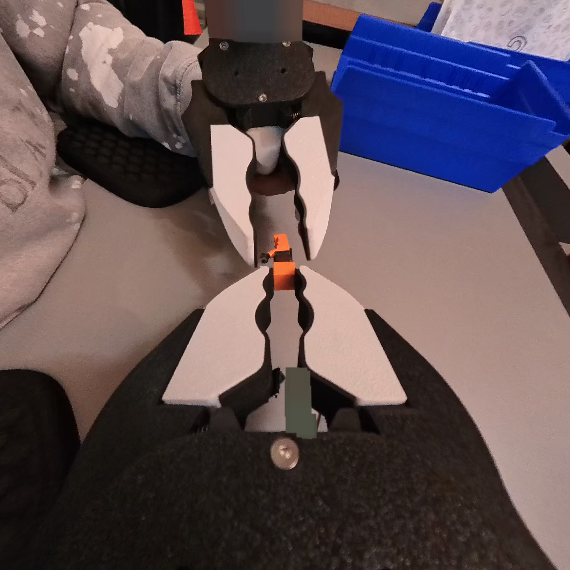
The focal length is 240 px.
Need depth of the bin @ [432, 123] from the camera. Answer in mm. Approximately 298 mm.
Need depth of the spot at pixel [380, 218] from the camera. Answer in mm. Approximately 303 mm.
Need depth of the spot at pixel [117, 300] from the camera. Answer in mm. Approximately 206 mm.
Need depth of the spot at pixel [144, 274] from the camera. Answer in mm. Approximately 221 mm.
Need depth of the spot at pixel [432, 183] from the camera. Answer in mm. Approximately 355 mm.
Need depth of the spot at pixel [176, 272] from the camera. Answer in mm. Approximately 227 mm.
